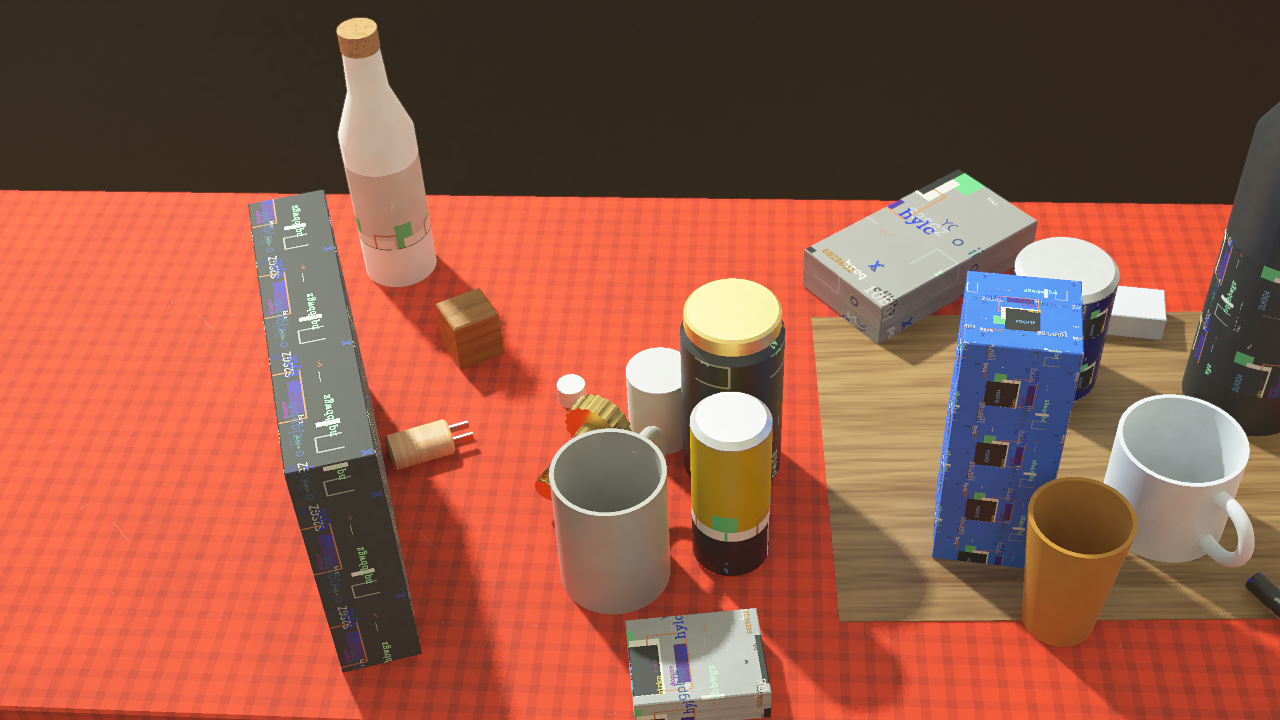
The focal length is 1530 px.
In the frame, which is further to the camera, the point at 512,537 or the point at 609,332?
the point at 609,332

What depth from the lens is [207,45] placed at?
161.4cm

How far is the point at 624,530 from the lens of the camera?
38.26 inches

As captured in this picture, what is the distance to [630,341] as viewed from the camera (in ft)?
4.020

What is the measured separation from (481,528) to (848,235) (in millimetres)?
393

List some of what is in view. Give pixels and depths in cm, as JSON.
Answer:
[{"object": "box", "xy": [698, 667], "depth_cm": 96.3}]

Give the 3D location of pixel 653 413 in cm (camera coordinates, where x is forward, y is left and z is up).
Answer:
(110.4, -1.0, -3.9)

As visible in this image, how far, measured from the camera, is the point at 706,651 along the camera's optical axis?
971 mm

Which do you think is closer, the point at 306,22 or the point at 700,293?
the point at 700,293

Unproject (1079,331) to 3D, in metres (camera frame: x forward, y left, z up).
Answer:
(0.916, -0.264, 0.017)

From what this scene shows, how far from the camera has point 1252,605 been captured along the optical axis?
1.014 metres

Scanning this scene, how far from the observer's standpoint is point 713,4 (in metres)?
1.539

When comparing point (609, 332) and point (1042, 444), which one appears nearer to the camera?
point (1042, 444)

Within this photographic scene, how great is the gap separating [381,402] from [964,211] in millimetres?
501

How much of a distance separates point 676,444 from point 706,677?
221 mm

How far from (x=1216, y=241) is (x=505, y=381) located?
24.01 inches

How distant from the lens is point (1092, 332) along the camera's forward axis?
3.616 ft

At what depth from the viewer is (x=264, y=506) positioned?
1.112 metres
